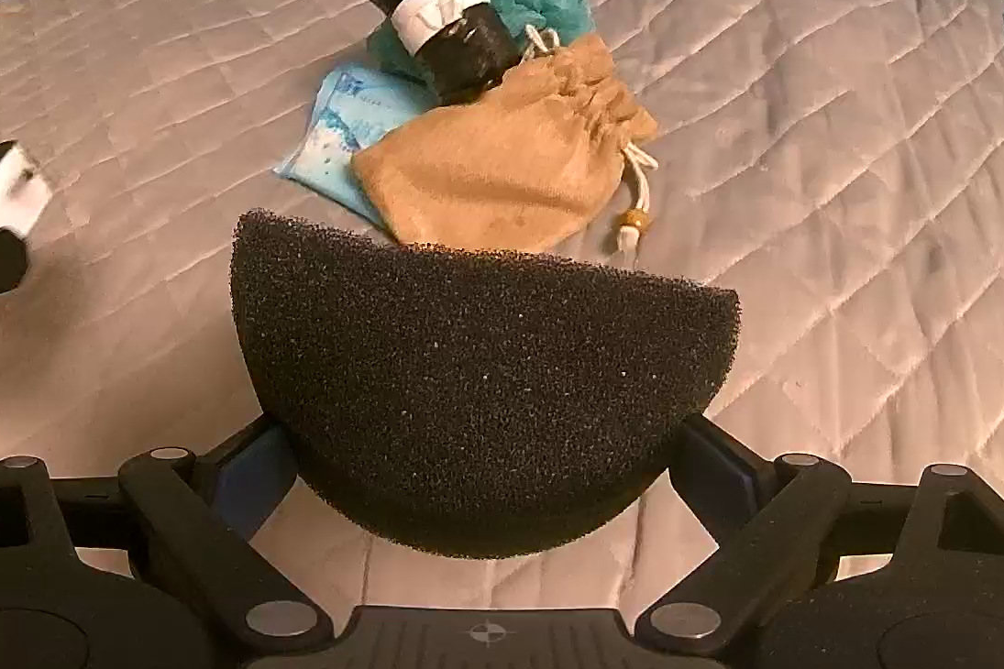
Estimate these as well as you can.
The true width of the black foam sponge is 0.061 m.
Width-wise, the tan pouch comes in at 0.072 m.
The object referred to as the tan pouch is roughly 0.125 m long.
From where the picture was taken, the black foam sponge is about 0.127 m away.
The tan pouch is at a depth of 0.297 m.
The object referred to as the black foam sponge is roughly 0.086 m long.
The grey quilt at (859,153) sits 0.311 m from the camera.
